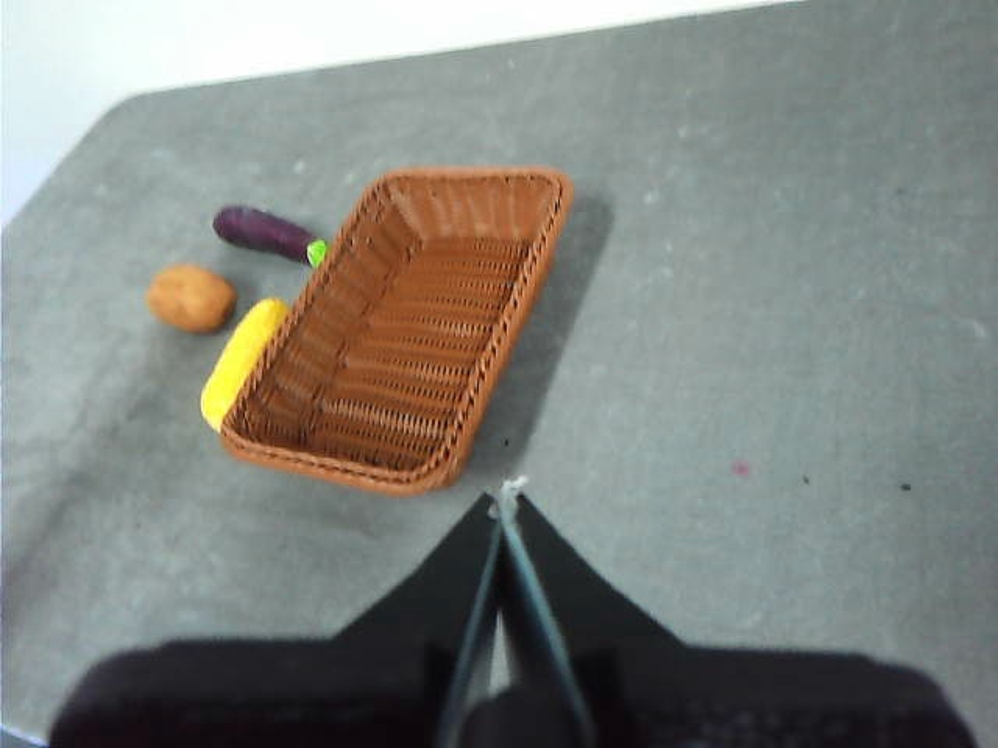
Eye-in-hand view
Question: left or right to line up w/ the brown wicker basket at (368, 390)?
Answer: Left

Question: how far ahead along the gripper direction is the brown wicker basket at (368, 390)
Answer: 397 millimeters

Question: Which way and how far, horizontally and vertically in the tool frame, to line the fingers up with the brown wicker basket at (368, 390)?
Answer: Left: 112 millimeters; down: 142 millimeters

